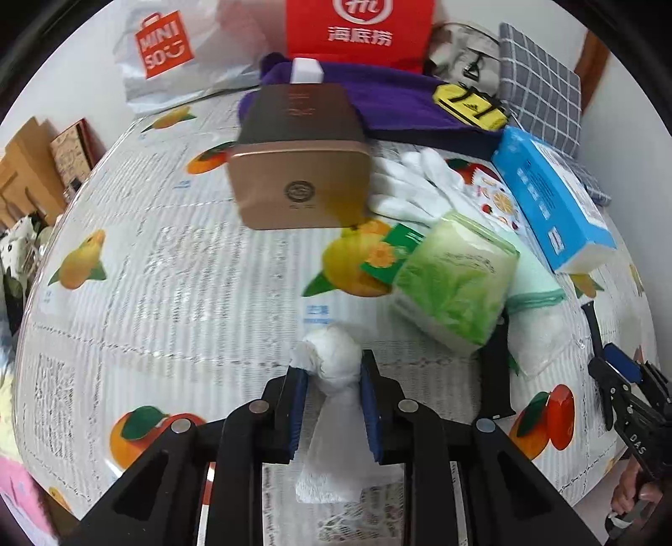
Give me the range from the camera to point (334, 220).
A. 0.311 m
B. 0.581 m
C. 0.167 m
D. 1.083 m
C. 0.167 m
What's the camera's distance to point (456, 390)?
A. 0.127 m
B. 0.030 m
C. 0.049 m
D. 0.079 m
A. 0.127 m
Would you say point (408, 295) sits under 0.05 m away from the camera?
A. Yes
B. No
B. No
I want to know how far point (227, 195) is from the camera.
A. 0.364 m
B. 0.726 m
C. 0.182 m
C. 0.182 m
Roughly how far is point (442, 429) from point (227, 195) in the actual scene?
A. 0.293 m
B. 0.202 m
B. 0.202 m
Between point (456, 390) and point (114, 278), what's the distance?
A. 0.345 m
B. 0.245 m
B. 0.245 m
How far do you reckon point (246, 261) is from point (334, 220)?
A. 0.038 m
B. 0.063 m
B. 0.063 m
